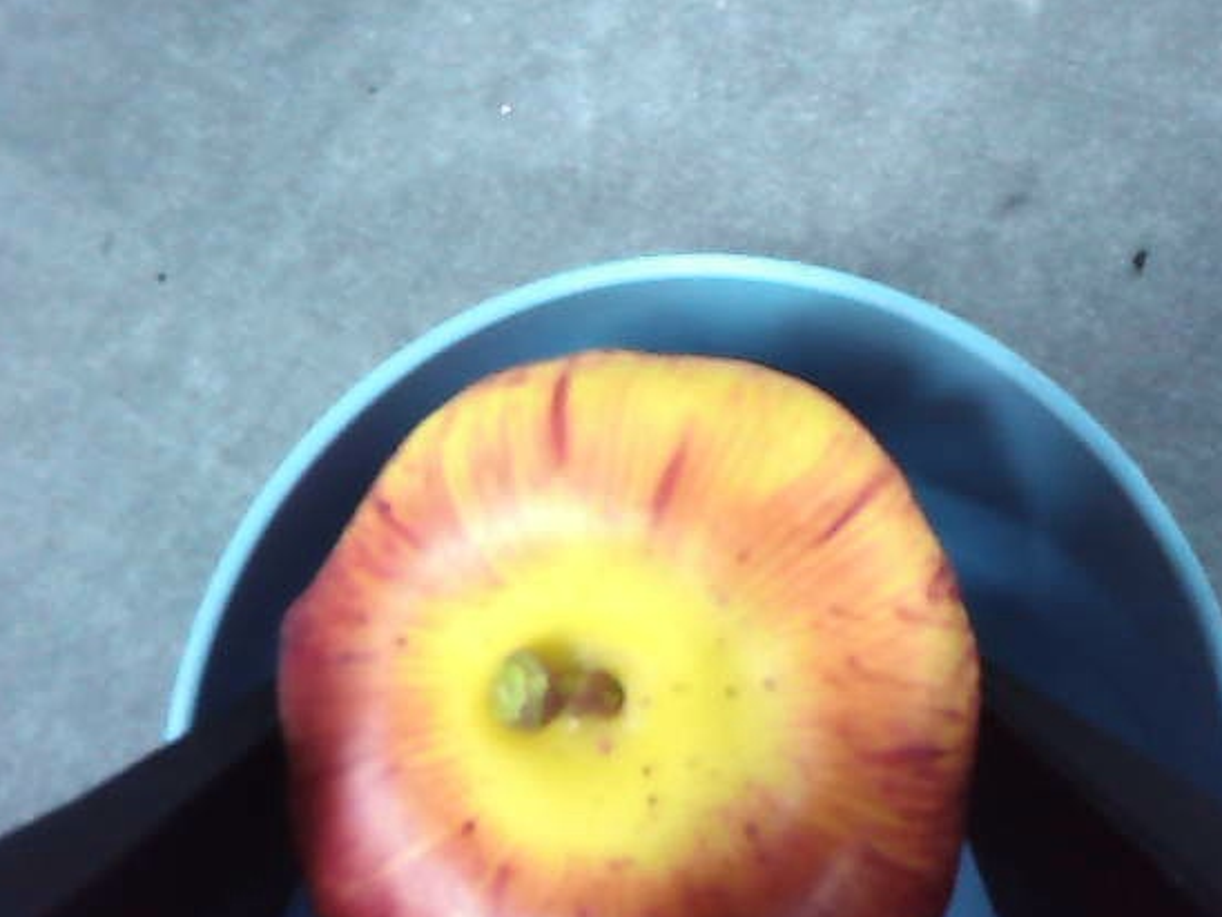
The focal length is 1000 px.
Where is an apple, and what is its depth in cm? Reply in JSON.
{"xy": [629, 663], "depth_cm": 8.4}
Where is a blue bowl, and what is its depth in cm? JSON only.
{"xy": [1091, 599], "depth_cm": 12.4}
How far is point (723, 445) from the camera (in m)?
0.09
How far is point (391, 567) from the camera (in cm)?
9.0
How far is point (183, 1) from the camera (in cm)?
19.7
